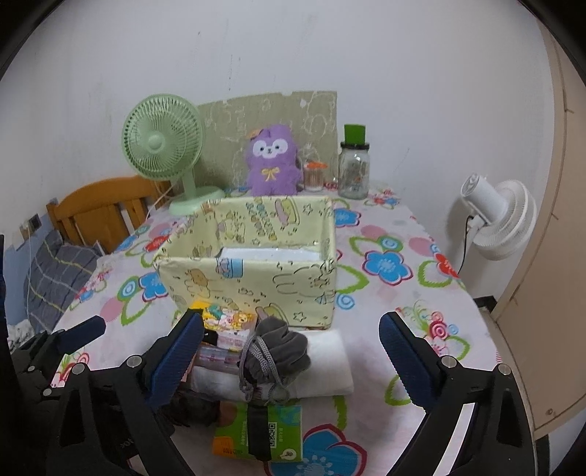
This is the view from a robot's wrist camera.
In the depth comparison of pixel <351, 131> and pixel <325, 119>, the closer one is pixel <351, 131>.
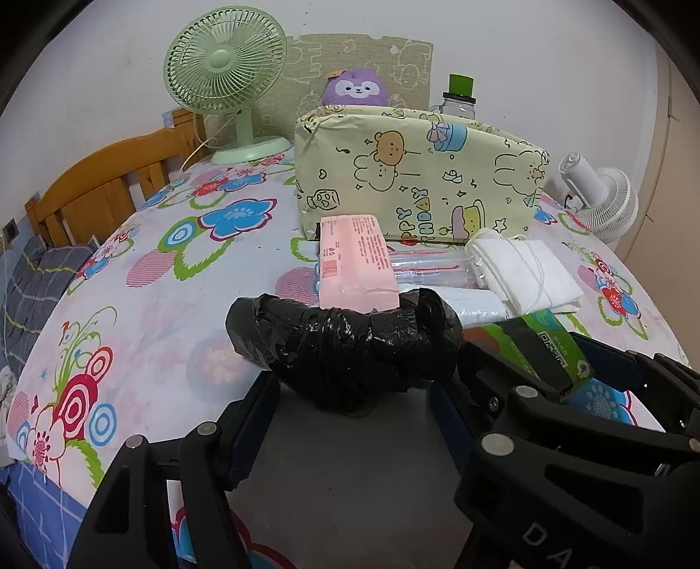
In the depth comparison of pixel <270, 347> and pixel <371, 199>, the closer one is pixel <270, 347>.
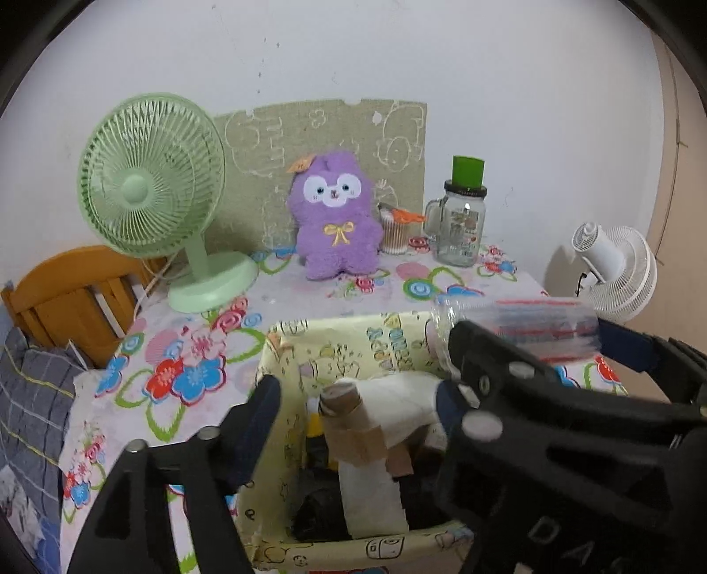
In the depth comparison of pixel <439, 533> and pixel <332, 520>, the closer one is pixel <439, 533>.
